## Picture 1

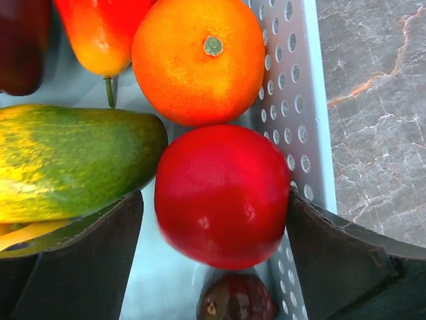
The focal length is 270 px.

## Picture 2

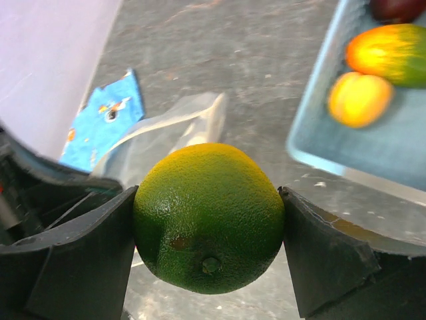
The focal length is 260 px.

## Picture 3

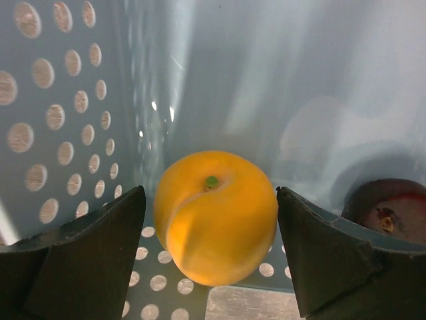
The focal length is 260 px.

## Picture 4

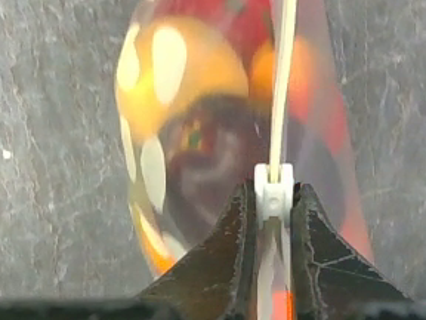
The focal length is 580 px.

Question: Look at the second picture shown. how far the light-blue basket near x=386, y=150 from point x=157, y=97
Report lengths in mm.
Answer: 404 mm

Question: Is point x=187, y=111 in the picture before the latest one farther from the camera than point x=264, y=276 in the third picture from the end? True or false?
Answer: false

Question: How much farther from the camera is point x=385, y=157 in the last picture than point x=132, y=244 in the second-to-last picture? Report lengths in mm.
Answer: 285 mm

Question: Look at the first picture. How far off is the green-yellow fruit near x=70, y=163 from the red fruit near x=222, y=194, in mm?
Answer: 75 mm

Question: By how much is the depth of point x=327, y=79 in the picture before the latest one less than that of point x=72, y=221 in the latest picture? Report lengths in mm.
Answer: 250 mm

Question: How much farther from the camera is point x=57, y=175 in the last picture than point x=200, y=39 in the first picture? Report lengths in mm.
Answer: 235 mm

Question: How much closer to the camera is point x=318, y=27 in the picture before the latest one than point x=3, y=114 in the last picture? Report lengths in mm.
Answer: 244 mm

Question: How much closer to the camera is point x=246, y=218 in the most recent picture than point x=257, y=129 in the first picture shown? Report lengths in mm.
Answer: 79 mm

